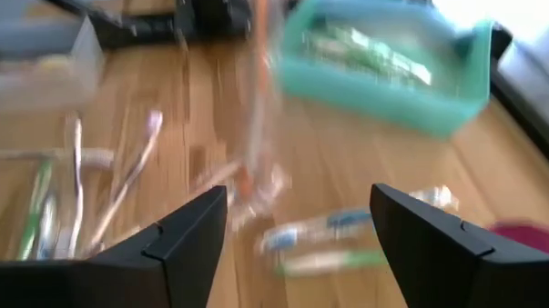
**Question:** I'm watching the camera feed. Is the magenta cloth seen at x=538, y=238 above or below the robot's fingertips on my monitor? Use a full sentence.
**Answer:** In the picture, the magenta cloth seen at x=538, y=238 is below the robot's fingertips.

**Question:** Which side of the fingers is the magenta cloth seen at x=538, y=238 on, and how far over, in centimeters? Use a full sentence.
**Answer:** The lateral move that lines the hand up with the magenta cloth seen at x=538, y=238 is 23.3 centimeters right.

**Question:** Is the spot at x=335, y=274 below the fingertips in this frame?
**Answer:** Yes.

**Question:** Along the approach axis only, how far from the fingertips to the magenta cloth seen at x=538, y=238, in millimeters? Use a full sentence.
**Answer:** Only counting the approach direction, the magenta cloth seen at x=538, y=238 is forward of the fingertip plane by 128 millimeters.

